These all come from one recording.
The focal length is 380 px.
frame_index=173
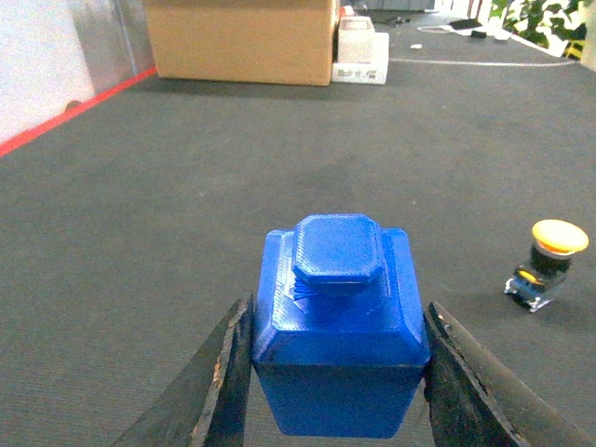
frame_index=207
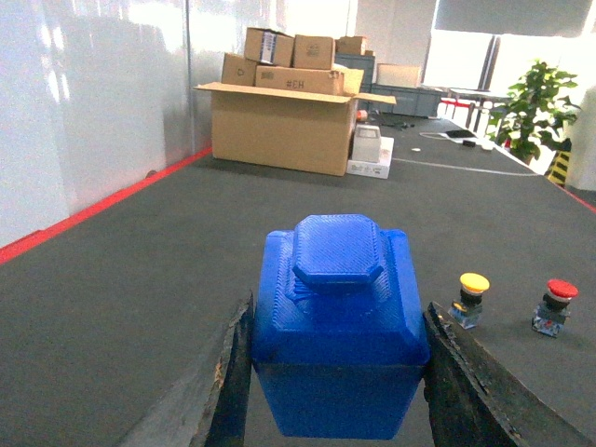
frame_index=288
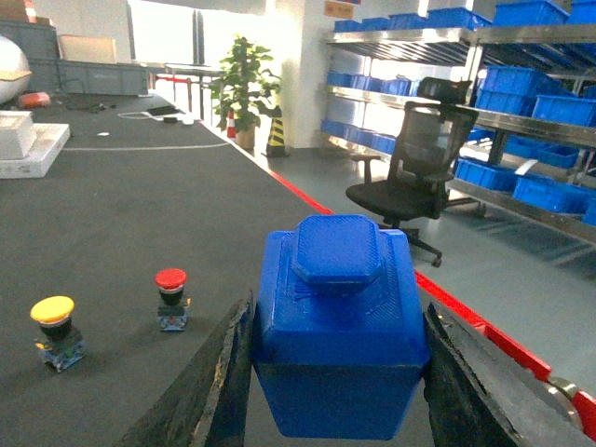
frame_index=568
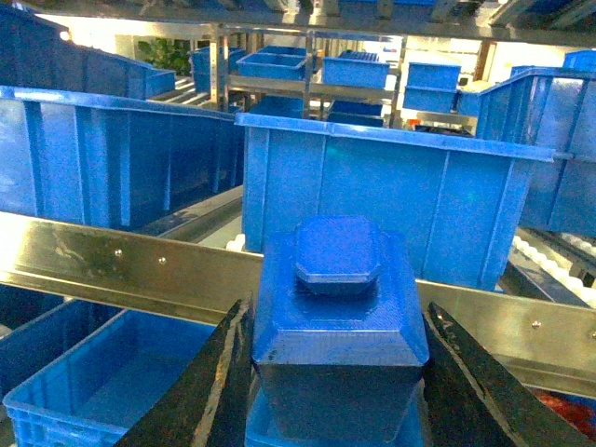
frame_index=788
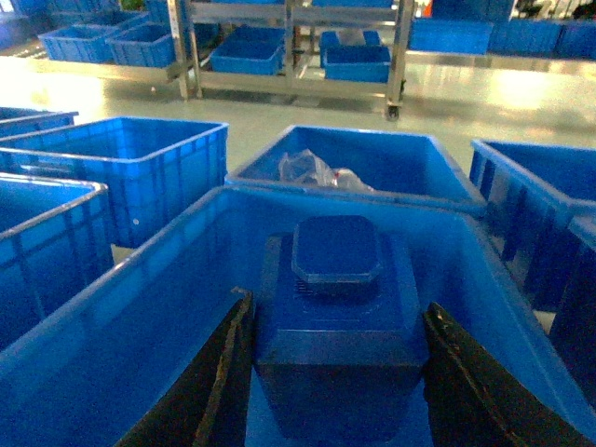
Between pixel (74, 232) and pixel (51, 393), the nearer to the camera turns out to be pixel (51, 393).
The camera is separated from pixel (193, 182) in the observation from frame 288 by 1.069 m.
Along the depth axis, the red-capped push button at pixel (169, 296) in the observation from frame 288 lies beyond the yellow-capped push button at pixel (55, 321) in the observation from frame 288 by 0.075 m.
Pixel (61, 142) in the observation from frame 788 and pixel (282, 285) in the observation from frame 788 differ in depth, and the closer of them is pixel (282, 285) in the observation from frame 788.
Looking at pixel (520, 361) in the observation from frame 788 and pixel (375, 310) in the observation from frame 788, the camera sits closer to pixel (375, 310) in the observation from frame 788.
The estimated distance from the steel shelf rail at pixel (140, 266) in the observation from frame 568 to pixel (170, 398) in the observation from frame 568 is 0.409 m.
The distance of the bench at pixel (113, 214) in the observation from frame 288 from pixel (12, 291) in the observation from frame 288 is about 0.309 m.
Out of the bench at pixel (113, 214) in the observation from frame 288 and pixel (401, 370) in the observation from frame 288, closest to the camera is pixel (401, 370) in the observation from frame 288.
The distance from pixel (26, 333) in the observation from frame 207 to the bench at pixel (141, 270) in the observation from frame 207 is 0.186 m.
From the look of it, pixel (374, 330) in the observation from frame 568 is 0.077 m from the camera.
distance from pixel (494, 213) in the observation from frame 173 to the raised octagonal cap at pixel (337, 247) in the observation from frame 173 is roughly 0.456 m
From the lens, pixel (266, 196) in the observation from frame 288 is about 1.015 m away.
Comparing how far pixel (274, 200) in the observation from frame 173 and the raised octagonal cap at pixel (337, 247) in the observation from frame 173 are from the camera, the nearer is the raised octagonal cap at pixel (337, 247) in the observation from frame 173.
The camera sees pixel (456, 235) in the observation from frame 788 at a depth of 0.438 m.
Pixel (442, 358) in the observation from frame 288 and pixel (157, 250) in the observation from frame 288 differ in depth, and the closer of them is pixel (442, 358) in the observation from frame 288.
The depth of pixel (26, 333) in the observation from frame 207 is 0.487 m.
